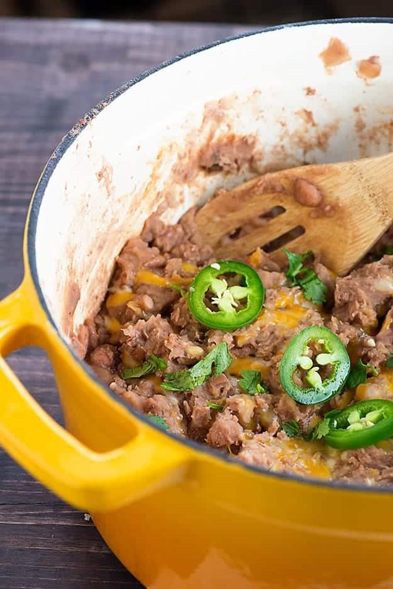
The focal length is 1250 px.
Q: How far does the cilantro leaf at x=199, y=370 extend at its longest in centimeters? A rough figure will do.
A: roughly 3 cm
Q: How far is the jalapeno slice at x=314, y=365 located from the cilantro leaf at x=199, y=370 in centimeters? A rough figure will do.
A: roughly 4 cm
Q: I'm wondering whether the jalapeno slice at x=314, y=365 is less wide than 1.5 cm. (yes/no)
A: no
